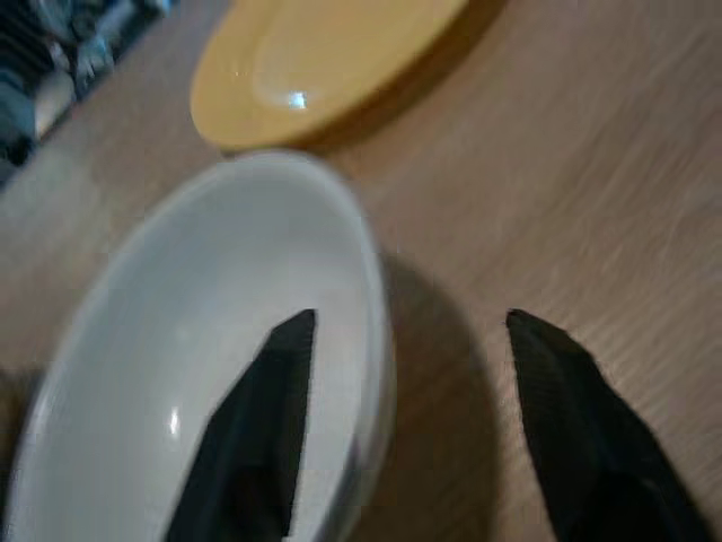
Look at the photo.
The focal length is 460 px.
- Camera-to-surface at x=393, y=221 range? Use cm. Just the number.
= 18.0
- Estimate the real-world distance between the surface at x=134, y=512 and the surface at x=587, y=163. Use cm. Just the number.
= 18.9
- Need the closer of the surface at x=134, y=512 and the surface at x=649, y=509 to the camera.
= surface at x=649, y=509
- Is the surface at x=482, y=343 or the surface at x=422, y=255 the nearer one?
= surface at x=482, y=343
- Which one is less deep in the scene, the surface at x=587, y=163 or the surface at x=676, y=330?
= surface at x=676, y=330
- I want to know how far the surface at x=482, y=343 is from the surface at x=422, y=255. Use cm. Just the number.
= 4.1
- In three-dimensional space, how far apart are the surface at x=393, y=221 and the surface at x=676, y=330? Use cm. Just the number.
= 9.9
